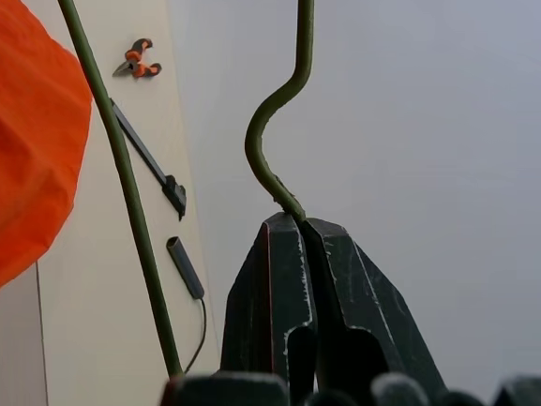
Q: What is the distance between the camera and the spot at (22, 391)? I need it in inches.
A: 10.6 inches.
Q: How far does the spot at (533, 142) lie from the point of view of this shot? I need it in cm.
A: Roughly 50.6 centimetres.
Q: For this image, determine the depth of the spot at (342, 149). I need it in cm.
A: 57.4 centimetres, roughly.
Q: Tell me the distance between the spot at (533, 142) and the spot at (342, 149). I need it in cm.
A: It comes to 26.2 centimetres.
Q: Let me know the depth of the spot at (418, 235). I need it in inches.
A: I'd say 21.1 inches.
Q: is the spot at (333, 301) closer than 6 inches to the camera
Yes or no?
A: yes
